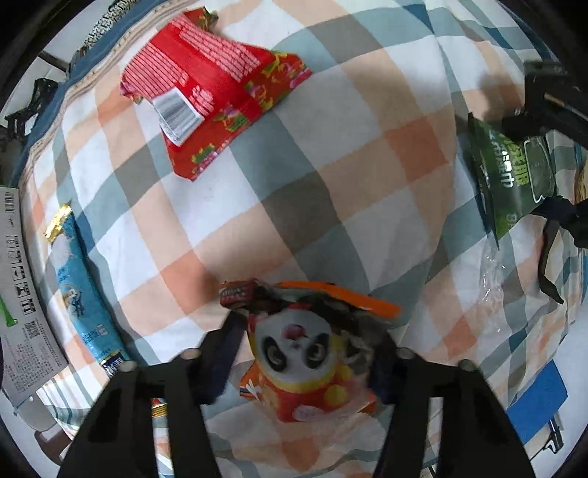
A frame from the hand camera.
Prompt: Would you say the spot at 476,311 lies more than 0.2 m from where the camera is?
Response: No

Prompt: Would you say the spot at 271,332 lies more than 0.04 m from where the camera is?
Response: Yes

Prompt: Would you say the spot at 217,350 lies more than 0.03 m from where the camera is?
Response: Yes

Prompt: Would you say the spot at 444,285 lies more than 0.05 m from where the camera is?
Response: Yes

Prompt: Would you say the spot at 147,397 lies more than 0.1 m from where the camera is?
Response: No

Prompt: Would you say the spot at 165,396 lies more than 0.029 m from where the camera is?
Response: Yes

